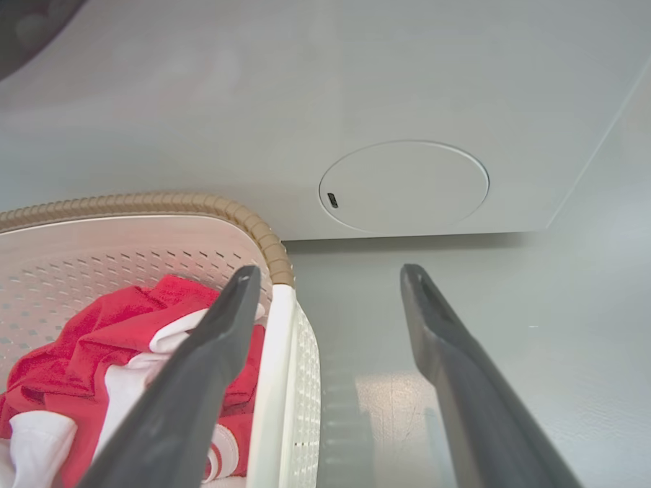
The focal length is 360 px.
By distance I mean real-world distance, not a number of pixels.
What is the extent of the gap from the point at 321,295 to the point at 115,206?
0.603 feet

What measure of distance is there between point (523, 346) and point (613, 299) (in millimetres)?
86

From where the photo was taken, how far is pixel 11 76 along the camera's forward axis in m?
0.19

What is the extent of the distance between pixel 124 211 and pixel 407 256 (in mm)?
237

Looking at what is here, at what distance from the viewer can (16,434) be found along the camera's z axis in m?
0.21

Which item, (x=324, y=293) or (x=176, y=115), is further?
(x=324, y=293)

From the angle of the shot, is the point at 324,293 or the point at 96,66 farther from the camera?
the point at 324,293

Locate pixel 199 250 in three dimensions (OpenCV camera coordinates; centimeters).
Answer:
(-9.0, 0.5, 26.0)

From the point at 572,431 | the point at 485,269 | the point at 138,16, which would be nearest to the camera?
the point at 138,16

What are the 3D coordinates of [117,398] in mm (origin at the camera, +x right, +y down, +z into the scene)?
(-125, 93, 212)

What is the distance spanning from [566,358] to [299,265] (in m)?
0.25

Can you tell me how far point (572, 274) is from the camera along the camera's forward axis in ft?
0.96

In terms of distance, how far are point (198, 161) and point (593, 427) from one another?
0.33 metres

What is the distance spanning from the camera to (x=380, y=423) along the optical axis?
270 mm

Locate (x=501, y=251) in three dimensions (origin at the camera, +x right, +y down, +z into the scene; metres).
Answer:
(0.162, 0.007, 0.320)

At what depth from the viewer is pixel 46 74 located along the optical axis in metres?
0.19

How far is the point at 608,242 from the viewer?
0.30m

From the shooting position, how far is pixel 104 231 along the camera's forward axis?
0.865 ft

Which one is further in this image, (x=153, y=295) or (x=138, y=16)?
(x=153, y=295)

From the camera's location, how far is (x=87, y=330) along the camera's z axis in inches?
10.62

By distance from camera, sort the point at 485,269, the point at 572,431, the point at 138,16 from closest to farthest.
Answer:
the point at 138,16, the point at 572,431, the point at 485,269

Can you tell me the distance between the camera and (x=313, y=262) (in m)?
0.37

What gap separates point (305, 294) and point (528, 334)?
201 mm
